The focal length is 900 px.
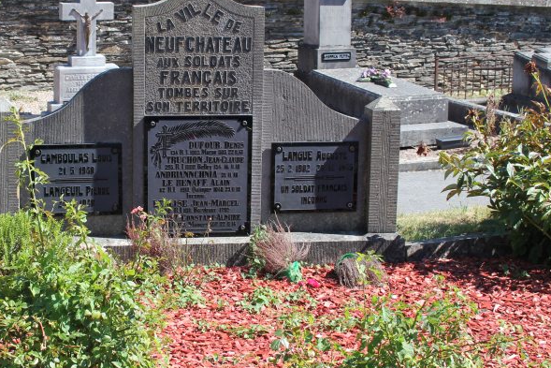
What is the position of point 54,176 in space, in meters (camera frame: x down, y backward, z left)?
(-0.05, -6.00, 1.49)

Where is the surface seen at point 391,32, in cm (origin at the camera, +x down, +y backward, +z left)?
(-299, -1791, -228)

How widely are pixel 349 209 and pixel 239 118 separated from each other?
41.4 inches

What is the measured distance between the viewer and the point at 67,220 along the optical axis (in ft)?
19.8

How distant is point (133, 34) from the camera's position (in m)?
5.89

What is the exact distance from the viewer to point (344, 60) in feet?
45.0

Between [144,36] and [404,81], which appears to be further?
[404,81]

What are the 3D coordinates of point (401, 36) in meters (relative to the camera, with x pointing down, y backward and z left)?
(-2.91, -18.03, -2.50)

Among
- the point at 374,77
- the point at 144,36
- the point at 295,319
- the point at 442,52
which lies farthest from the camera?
the point at 442,52

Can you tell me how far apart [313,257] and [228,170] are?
2.79 feet

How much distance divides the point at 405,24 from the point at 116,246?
1303cm

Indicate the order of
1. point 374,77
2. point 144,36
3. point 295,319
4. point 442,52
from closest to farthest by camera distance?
point 295,319
point 144,36
point 374,77
point 442,52

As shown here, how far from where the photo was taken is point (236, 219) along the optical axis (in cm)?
636

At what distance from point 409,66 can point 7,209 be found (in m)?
13.3

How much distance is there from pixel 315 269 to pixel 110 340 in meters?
2.72

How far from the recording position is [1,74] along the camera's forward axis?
15.7 metres

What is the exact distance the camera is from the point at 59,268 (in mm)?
3863

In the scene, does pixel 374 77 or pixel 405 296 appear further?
pixel 374 77

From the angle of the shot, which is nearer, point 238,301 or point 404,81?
point 238,301

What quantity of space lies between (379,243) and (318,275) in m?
0.61

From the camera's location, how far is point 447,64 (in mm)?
18427

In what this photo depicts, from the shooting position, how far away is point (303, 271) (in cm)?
620

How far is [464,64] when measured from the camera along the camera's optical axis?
1847 cm
